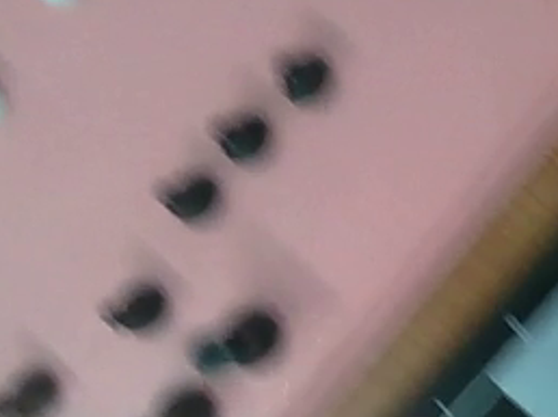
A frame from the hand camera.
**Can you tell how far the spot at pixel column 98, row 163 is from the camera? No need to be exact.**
approx. 0.28 meters

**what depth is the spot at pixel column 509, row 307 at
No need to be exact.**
approx. 0.23 meters

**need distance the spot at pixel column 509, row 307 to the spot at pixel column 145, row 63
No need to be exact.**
approx. 0.14 meters

